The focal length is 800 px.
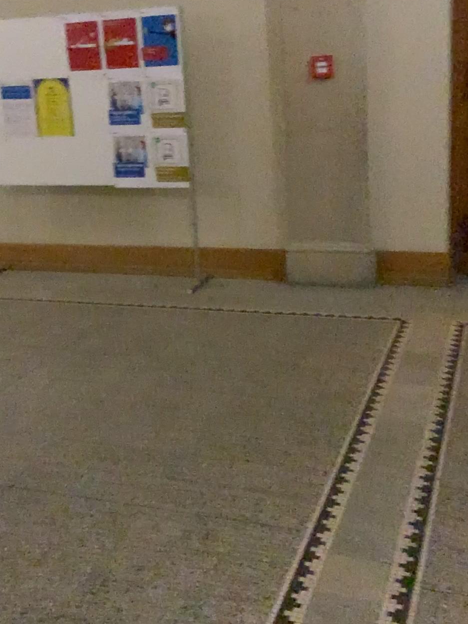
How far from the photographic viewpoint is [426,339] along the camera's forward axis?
4.45 m

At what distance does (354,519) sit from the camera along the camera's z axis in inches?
111

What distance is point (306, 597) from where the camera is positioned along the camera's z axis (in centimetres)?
242

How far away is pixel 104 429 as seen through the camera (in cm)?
358

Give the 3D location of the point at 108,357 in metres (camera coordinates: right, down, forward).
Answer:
(-0.69, 0.25, 4.40)

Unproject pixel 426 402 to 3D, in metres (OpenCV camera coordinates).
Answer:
(0.87, 0.41, 3.66)

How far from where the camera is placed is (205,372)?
4.14 meters

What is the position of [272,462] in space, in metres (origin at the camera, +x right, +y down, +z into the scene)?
(0.15, 0.59, 3.21)

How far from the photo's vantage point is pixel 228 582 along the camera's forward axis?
8.23 feet

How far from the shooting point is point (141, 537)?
9.09 ft

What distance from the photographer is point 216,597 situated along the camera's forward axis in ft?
8.01

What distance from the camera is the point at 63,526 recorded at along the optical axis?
9.37ft

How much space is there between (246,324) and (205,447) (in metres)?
1.56
